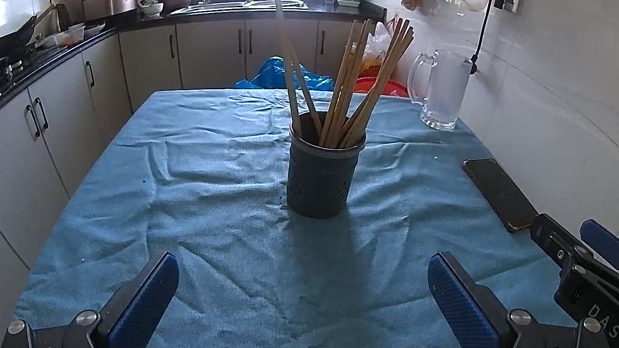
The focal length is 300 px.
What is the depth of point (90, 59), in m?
1.043
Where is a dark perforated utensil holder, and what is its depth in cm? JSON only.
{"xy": [321, 174], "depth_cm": 30.5}
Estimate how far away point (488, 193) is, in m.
0.395
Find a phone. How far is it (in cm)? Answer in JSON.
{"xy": [497, 187], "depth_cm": 40.3}
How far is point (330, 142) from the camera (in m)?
0.336
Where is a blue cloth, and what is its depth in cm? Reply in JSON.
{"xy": [302, 343], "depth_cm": 22.3}
